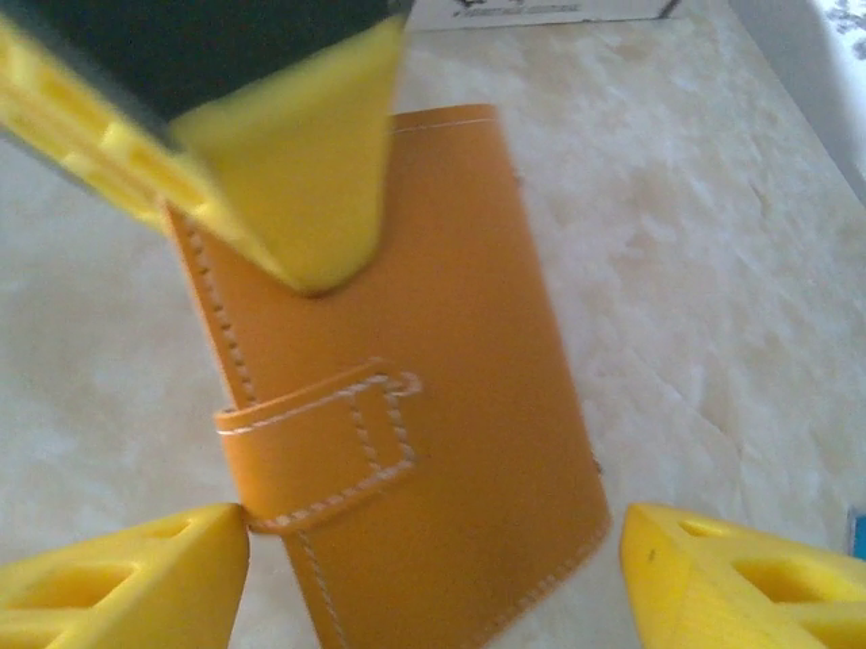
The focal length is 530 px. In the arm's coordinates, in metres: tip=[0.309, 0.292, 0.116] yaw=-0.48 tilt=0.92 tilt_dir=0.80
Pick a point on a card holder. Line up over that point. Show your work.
Card holder: at (407, 407)
Where the gripper would land: (425, 533)
Gap right in the image ~ -0.007 m
Gap up in the image ~ 0.021 m
Image right, in the arm's axes = (cos(yaw), sin(yaw)) = (cos(-0.48), sin(-0.48)) = (0.887, -0.462)
Image up, in the arm's axes = (-sin(yaw), cos(yaw)) = (0.462, 0.887)
Move = gap right * image right + gap up * image up = -0.007 * (0.887, -0.462) + 0.021 * (0.462, 0.887) = (0.003, 0.022) m
Target = tip + move = (0.309, 0.292) + (0.003, 0.022) = (0.312, 0.314) m
Length of the move = sqrt(0.003**2 + 0.022**2) = 0.022 m
Lined up before the move (within 0.02 m)? 0.022 >= 0.02, so no
